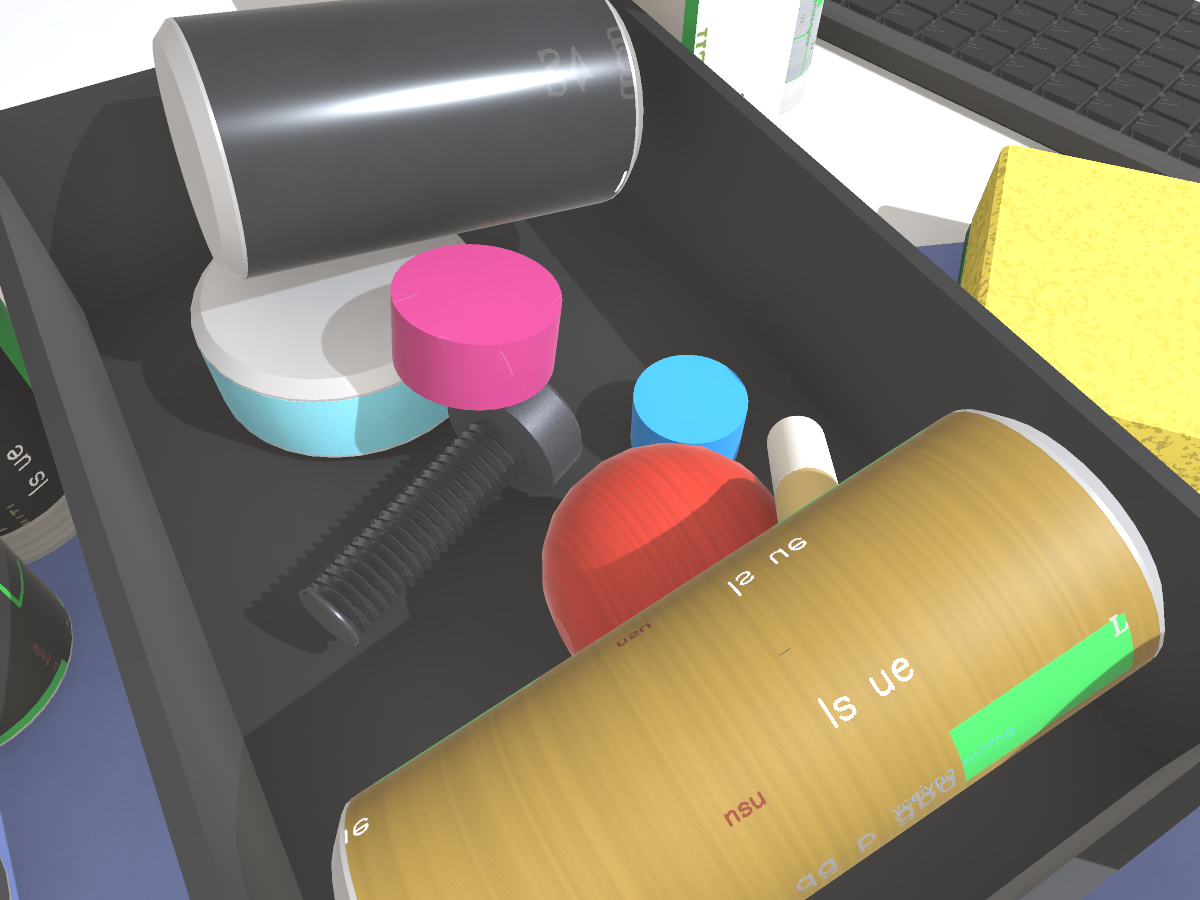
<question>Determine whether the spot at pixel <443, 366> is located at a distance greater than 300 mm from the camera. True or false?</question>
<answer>False</answer>
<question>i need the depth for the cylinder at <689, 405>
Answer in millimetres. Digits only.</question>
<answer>272</answer>
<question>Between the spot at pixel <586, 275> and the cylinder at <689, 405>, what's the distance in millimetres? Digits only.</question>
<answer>83</answer>
